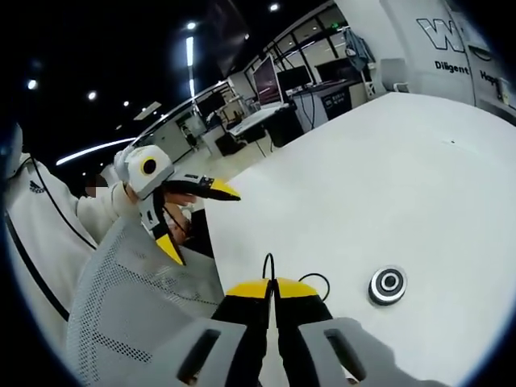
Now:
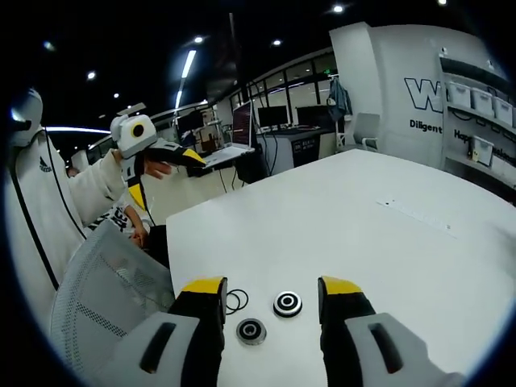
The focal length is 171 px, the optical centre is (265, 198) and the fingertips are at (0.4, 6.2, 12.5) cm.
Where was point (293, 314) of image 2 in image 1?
[396, 300]
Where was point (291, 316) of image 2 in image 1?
[393, 303]
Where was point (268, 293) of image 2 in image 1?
[356, 274]
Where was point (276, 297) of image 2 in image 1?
[374, 276]
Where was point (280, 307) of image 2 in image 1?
[379, 292]
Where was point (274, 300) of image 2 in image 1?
[370, 282]
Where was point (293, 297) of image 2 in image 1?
[397, 275]
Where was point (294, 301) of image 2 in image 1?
[399, 281]
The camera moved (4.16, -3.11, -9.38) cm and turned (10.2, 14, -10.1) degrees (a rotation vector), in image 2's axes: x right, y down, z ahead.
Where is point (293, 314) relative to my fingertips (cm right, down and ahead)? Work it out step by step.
Match in image 1: (396, 300)
Lens distortion: too large to triangulate
Depth by eye ≈ 20.9 cm
Right of the camera ≈ 4.2 cm
Down from the camera ≈ 17.2 cm
From the fingertips = (right, down, depth) - fingertips = (4.2, 17.2, 20.9) - (0.4, 6.2, 12.5) = (3.8, 11.0, 8.4) cm
Between the fingers? no
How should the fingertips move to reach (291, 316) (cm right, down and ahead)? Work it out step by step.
Match in image 1: (393, 303)
Lens distortion: too large to triangulate
Depth by eye ≈ 21.1 cm
Right of the camera ≈ 4.0 cm
Down from the camera ≈ 17.8 cm
From the fingertips = (right, down, depth) - fingertips = (4.0, 17.8, 21.1) - (0.4, 6.2, 12.5) = (3.6, 11.6, 8.6) cm
Between the fingers? no
